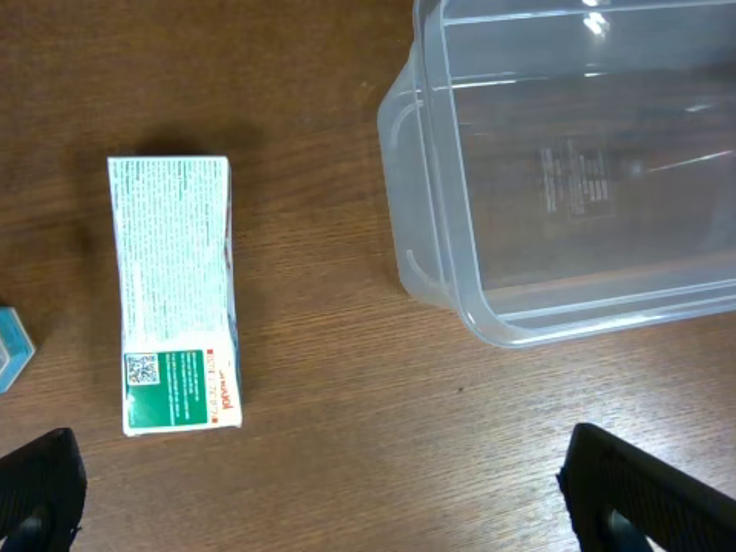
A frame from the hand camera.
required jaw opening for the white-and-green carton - 46 mm
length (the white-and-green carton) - 117 mm
